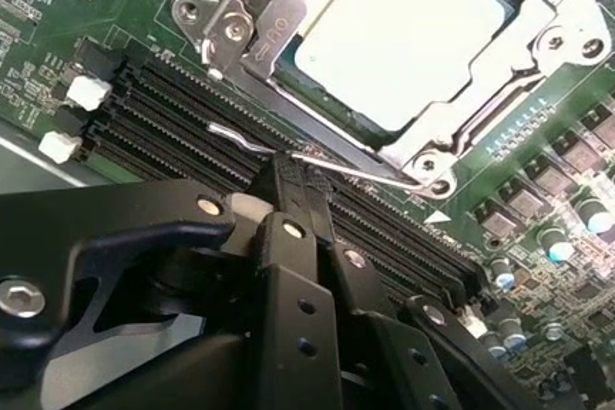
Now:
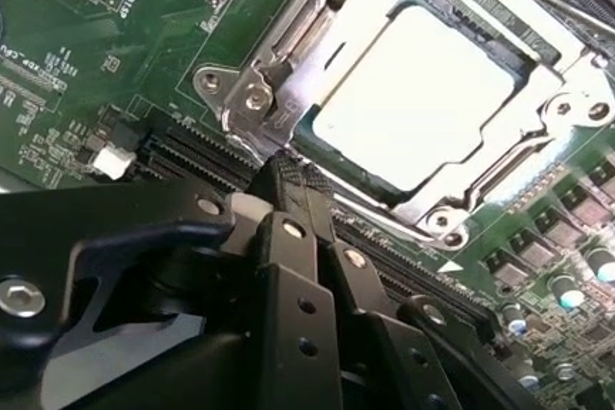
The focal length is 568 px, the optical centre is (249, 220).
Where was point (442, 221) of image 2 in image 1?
[428, 165]
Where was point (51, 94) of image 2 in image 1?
[26, 24]
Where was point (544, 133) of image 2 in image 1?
[535, 71]
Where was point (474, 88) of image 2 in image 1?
[463, 20]
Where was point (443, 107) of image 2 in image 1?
[430, 39]
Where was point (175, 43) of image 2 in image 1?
out of view
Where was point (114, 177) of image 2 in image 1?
[89, 108]
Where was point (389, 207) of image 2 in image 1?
[374, 150]
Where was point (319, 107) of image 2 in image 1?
[302, 37]
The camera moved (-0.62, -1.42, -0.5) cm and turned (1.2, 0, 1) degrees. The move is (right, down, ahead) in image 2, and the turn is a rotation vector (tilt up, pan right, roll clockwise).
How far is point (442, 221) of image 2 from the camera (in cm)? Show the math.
In image 1: (428, 165)
Lens distortion: small
Without the rotation = (428, 165) rotated by (-1.2, 0, -1) degrees = (427, 174)
Disparity in y = 174 − 221 = -47 px
Pixels from centre = 174 − 220 = -46 px
Depth = (focal length × move down − pixels from centre × move ahead) ÷ disparity = (568 × (-1.42) − (-46) × (-0.5)) ÷ (-47) = (-806.56 − 23) ÷ (-47) = -829.56 ÷ (-47) = 17.7 cm
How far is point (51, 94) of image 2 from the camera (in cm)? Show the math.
In image 1: (26, 24)
Lens distortion: small
Without the rotation = (26, 24) rotated by (-1.2, 0, -1) degrees = (24, 41)
Disparity in y = 41 − 94 = -53 px
Pixels from centre = 41 − 220 = -179 px
Depth = (focal length × move down − pixels from centre × move ahead) ÷ disparity = (568 × (-1.42) − (-179) × (-0.5)) ÷ (-53) = (-806.56 − 89.5) ÷ (-53) = -896.06 ÷ (-53) = 16.9 cm
